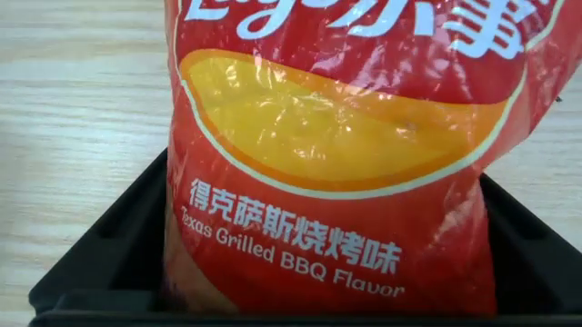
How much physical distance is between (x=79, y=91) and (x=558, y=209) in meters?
0.260

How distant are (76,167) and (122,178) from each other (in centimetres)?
2.7

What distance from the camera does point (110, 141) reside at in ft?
0.524

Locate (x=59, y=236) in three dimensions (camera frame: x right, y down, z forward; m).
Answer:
(-0.119, 0.036, 0.152)

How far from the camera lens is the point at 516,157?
152 mm

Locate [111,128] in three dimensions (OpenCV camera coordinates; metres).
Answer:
(-0.098, -0.021, 0.161)

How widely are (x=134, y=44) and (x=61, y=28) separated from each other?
1.77 inches

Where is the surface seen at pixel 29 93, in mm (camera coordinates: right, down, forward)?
(-146, -41, 164)

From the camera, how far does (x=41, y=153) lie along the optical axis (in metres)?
0.159

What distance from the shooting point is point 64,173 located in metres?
0.157

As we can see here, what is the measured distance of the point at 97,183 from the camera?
0.511ft

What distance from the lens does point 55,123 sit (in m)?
0.162

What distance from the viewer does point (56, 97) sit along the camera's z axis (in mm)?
164

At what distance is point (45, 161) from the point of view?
0.159 meters

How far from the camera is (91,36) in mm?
169

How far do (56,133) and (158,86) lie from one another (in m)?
0.061

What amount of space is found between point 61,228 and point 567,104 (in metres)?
0.272

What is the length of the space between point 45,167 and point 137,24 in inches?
3.72
